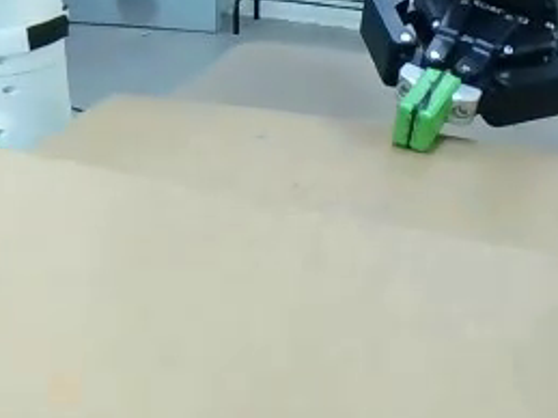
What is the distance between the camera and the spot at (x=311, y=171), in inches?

12.8 inches

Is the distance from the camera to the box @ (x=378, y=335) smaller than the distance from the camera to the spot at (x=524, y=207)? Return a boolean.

true

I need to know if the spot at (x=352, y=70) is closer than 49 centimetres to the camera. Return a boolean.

false

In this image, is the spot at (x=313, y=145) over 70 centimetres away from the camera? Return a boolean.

false

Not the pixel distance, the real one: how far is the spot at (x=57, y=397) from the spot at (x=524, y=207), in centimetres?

19.7 centimetres

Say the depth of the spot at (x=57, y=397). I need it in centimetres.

19.5 centimetres

